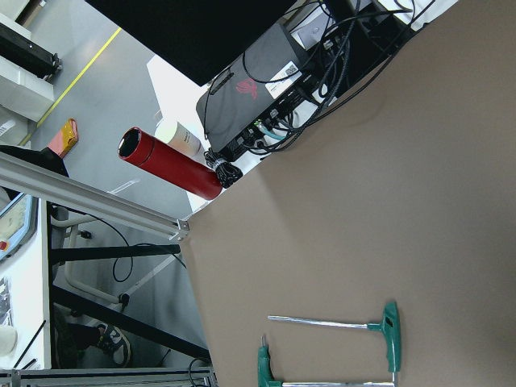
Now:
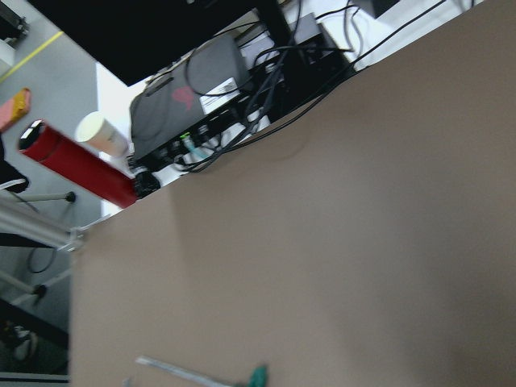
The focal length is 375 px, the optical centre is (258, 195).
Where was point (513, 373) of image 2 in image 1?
out of view
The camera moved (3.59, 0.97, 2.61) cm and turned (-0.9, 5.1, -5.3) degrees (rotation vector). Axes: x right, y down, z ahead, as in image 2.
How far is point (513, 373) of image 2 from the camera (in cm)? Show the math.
Same point in image 1: out of view, so can't triangulate
Estimated depth ≈ 34.6 cm
